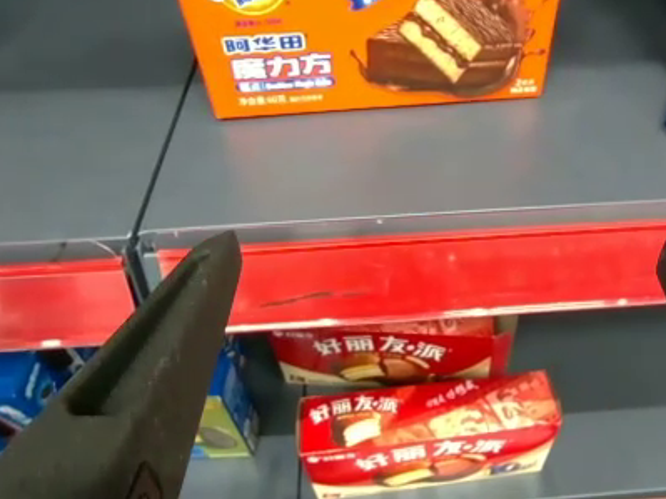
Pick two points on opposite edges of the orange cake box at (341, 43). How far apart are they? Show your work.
Physical span ≈ 17.9 cm
Edge pixels: (192, 43), (551, 43)
Apparent span = 551 − 192 = 359 px
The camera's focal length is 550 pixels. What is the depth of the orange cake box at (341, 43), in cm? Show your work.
Distance from the camera = focal length × physical span ÷ apparent span = 550 × 17.9 ÷ 359 = 27.4 cm
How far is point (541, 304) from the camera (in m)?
0.260
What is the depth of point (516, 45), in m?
0.281
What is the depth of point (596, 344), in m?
0.727
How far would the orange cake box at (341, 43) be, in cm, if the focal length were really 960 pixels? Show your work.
Distance from the camera = focal length × physical span ÷ apparent span = 960 × 17.9 ÷ 359 = 47.9 cm
